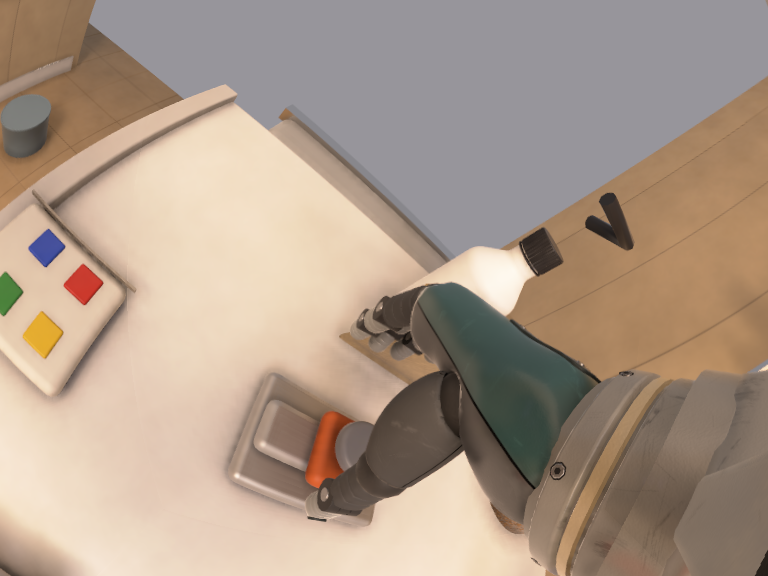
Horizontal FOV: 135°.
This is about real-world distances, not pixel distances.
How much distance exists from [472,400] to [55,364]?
23.3 cm

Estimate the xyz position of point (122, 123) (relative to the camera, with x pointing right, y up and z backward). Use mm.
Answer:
(-1276, 803, -1091)

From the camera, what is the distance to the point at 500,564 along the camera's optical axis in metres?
0.332

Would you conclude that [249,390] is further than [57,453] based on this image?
Yes

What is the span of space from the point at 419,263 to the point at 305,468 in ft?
1.446

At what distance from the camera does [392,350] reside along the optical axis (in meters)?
0.228

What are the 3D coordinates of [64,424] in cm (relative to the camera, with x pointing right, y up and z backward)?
(-20.7, -8.8, -12.6)

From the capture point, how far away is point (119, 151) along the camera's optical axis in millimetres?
221

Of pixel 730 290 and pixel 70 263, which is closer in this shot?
pixel 70 263

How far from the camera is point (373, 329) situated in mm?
196

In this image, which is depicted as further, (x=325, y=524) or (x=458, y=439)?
(x=325, y=524)

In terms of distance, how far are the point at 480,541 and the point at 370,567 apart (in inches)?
7.66

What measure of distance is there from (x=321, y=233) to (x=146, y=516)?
352mm

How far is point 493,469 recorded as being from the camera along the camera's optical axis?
0.069 m

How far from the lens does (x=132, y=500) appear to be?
0.137 m

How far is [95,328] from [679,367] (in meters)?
0.960

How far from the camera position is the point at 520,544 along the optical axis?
1.255ft

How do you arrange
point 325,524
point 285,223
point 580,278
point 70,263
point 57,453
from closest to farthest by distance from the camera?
point 57,453
point 70,263
point 325,524
point 285,223
point 580,278

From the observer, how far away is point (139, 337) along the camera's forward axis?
195 millimetres

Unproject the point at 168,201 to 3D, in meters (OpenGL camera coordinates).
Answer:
(-0.207, 0.083, -0.259)

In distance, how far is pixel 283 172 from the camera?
401 mm

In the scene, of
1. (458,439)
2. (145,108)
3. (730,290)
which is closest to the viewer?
(458,439)

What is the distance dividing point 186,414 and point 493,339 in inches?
8.63
